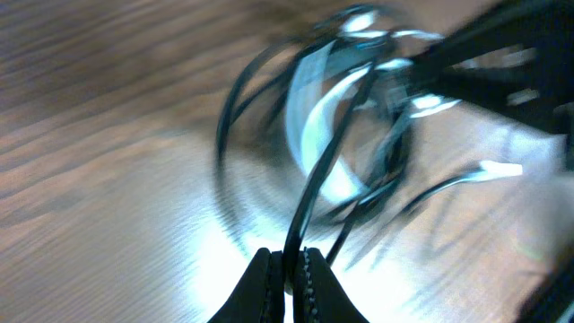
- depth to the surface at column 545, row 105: 13.4 centimetres
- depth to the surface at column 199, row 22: 21.3 centimetres
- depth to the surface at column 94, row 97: 19.4 centimetres
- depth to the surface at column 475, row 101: 16.1 centimetres
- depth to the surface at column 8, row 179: 18.1 centimetres
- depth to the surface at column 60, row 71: 18.7 centimetres
